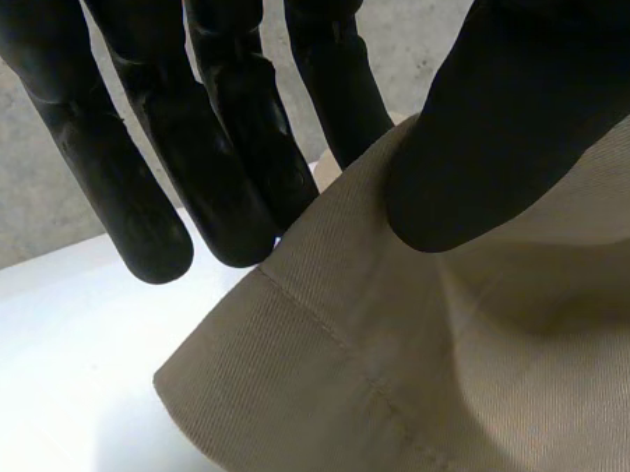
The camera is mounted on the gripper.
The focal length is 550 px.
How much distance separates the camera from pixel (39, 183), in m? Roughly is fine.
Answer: The camera sees pixel (39, 183) at a depth of 0.61 m.
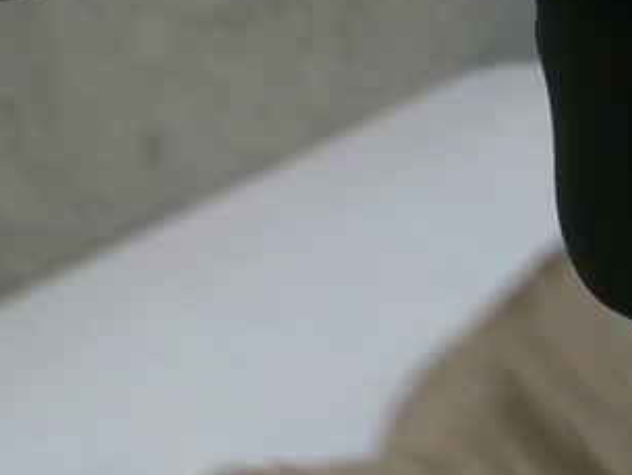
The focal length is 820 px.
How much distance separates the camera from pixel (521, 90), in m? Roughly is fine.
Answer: The camera sees pixel (521, 90) at a depth of 0.91 m.
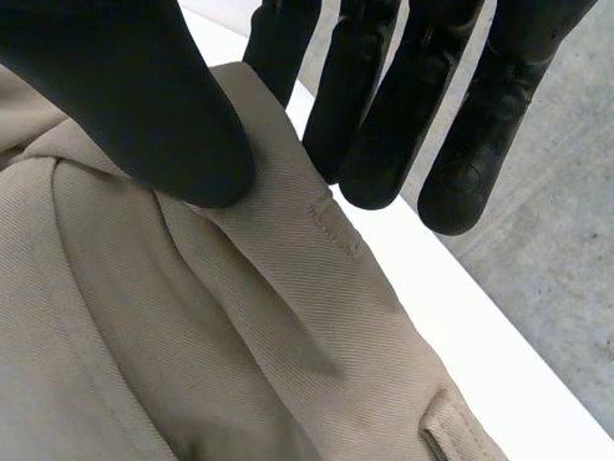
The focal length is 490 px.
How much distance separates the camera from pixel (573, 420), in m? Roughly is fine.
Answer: The camera sees pixel (573, 420) at a depth of 0.58 m.
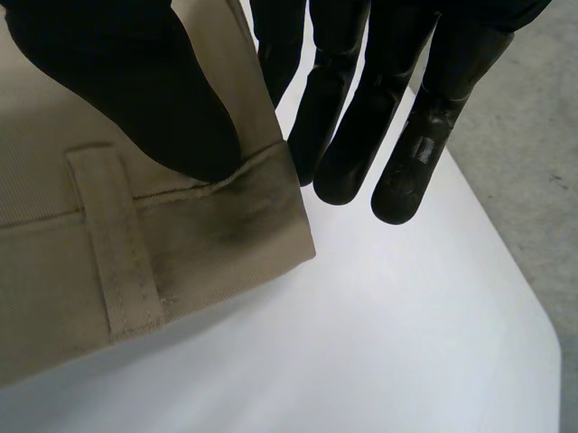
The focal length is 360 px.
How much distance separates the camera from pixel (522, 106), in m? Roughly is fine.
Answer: The camera sees pixel (522, 106) at a depth of 0.52 m.
